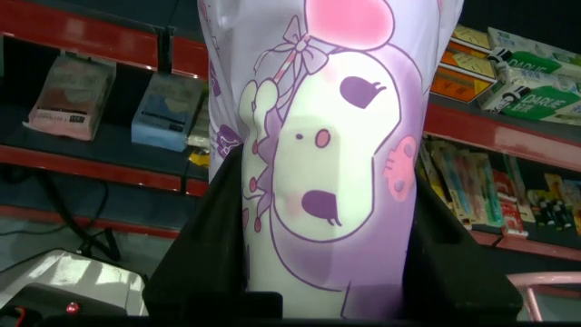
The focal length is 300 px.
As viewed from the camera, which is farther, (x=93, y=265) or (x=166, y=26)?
(x=93, y=265)

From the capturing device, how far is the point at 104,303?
793 mm

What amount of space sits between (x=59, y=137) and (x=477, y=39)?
2.622ft

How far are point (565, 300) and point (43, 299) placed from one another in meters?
1.964

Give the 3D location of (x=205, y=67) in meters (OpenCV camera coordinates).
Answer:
(-0.093, -0.110, 0.329)

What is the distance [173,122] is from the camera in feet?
2.244

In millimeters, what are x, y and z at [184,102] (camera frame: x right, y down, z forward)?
(-252, -154, 714)

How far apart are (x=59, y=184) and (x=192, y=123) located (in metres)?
0.617

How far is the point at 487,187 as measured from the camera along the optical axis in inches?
34.18

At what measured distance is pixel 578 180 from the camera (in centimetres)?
99.6

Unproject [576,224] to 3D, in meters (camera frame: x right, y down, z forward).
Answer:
(0.893, 0.181, 0.915)

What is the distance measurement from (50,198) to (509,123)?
1192mm

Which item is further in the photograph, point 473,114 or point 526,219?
point 526,219

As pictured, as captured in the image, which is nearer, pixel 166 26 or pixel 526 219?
pixel 166 26

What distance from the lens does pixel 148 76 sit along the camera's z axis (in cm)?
73.5

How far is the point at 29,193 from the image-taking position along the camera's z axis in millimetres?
949

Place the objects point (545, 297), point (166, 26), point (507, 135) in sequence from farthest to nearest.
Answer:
point (545, 297) > point (507, 135) > point (166, 26)

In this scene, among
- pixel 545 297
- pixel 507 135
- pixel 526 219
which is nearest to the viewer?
pixel 507 135

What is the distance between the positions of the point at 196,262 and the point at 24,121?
2.623ft

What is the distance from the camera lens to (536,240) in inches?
33.70

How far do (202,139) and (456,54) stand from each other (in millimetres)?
527

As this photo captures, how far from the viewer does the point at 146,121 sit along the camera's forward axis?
2.185 feet

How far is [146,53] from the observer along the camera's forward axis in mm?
326
